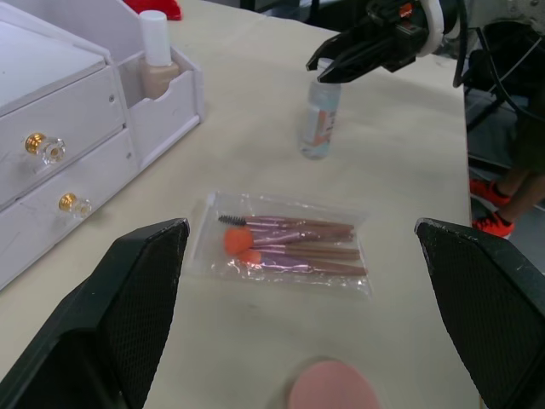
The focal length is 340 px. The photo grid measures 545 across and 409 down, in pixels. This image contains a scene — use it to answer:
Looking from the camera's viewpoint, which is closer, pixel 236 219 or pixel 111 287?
pixel 111 287

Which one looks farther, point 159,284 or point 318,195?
point 318,195

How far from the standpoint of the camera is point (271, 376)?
214mm

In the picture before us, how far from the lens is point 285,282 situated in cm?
26.3

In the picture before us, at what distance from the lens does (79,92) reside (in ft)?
0.78

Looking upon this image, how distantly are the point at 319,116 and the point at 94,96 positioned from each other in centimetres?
19.8

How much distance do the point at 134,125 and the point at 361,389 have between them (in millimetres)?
274

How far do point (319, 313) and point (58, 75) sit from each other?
0.810 ft

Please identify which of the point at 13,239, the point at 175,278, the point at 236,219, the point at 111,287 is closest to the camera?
the point at 111,287

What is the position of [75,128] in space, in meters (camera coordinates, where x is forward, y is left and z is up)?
(0.242, 0.142, 0.054)

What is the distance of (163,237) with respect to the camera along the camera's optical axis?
0.08m

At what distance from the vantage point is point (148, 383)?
7.2cm

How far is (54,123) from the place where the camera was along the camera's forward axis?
0.23 meters

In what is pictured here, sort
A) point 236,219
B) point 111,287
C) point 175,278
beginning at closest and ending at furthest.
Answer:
1. point 111,287
2. point 175,278
3. point 236,219

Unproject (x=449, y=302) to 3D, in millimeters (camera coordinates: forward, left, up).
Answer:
(83, -44, -25)

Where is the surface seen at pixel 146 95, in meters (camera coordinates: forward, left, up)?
(0.347, 0.130, 0.111)

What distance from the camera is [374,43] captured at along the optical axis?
300 millimetres

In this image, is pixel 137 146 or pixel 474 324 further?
pixel 137 146

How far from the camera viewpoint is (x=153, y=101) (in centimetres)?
31.6

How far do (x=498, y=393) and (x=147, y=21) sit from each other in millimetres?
355

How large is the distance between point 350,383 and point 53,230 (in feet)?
0.78

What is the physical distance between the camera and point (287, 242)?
11.20 inches

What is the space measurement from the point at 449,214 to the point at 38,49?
38.0cm
